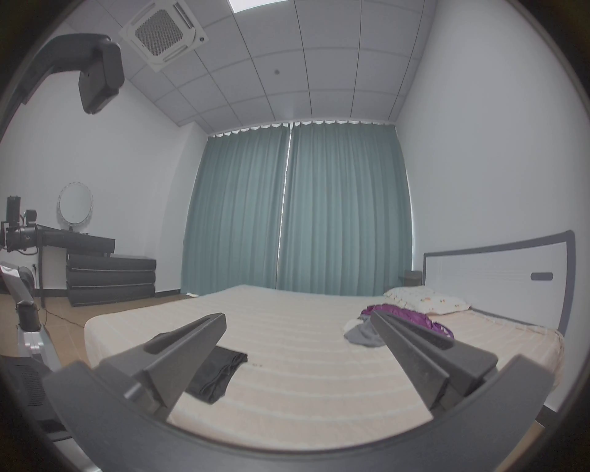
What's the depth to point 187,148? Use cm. 214.2 centimetres
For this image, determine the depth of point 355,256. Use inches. 72.1 inches
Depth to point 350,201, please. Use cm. 193.1 centimetres
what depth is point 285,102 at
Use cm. 189.3 centimetres
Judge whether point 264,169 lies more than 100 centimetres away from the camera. yes
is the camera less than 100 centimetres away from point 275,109 no
